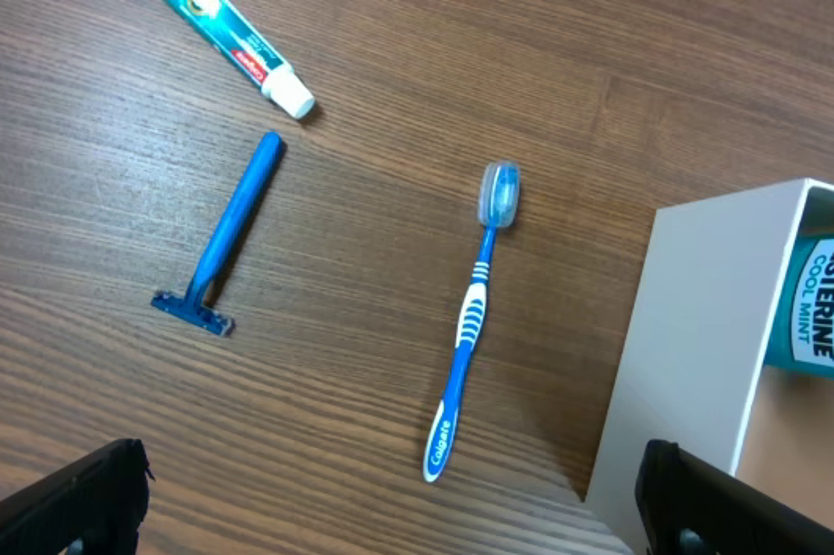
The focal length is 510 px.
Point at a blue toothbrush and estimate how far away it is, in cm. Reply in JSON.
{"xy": [501, 180], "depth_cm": 27.7}
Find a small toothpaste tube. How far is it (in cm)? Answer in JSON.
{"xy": [274, 77], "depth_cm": 26.7}
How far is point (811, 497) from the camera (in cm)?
31.7
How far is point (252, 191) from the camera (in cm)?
27.3
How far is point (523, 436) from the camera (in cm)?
30.1
